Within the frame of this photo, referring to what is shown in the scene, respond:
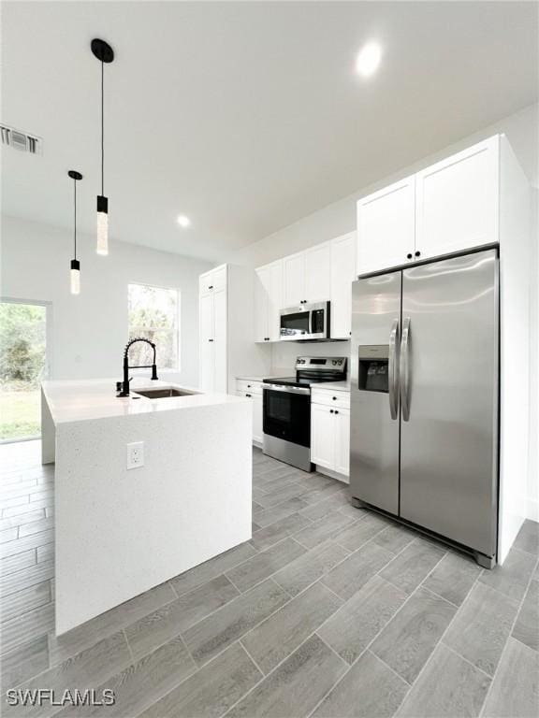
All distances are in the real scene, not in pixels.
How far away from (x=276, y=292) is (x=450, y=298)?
249 centimetres

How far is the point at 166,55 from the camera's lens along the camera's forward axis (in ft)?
6.24

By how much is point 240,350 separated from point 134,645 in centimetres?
338

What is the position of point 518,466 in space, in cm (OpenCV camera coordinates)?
(178, 77, 216)

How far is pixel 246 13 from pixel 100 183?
8.46ft

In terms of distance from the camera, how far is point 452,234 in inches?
76.4

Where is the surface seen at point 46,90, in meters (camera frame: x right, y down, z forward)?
(-1.60, -1.92, 2.16)

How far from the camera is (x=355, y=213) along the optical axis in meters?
3.54

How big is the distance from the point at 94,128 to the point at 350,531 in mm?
3793

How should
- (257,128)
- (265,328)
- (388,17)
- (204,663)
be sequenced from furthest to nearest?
(265,328), (257,128), (388,17), (204,663)

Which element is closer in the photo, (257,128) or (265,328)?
(257,128)

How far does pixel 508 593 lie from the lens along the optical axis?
161 centimetres

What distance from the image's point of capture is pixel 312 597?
1.57 m

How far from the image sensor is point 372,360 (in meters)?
2.36

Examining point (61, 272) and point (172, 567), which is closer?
point (172, 567)

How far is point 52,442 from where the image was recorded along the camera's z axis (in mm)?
3396

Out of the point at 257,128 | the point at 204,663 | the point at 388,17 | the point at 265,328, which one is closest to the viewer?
the point at 204,663

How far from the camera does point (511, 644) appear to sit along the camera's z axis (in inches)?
52.2

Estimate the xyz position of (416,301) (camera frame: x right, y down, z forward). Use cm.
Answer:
(101, -39, 207)

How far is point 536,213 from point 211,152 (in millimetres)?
2755

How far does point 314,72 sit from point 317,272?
1778 mm

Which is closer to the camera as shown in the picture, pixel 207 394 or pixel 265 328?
pixel 207 394

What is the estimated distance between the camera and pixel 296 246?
14.4 feet
